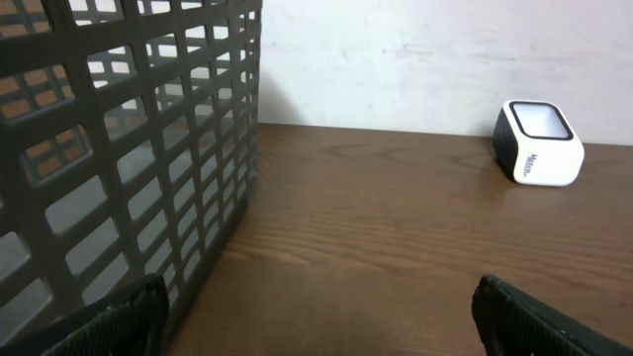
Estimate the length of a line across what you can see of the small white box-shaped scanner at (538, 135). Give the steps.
True span ~ 12.2 cm
Edge pixels: (536, 184), (541, 102)
Span in pixels = sqrt((541 - 536)**2 + (184 - 102)**2) = 82 px
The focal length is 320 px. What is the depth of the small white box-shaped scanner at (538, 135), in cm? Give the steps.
Depth = focal length * true span / span in pixels = 320 * 12.2 / 82 = 47.6 cm
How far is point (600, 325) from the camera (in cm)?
27.2
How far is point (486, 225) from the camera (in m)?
0.379
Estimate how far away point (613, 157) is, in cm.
54.0
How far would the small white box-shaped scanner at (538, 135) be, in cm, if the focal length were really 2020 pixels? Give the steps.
Depth = focal length * true span / span in pixels = 2020 * 12.2 / 82 = 300.5 cm
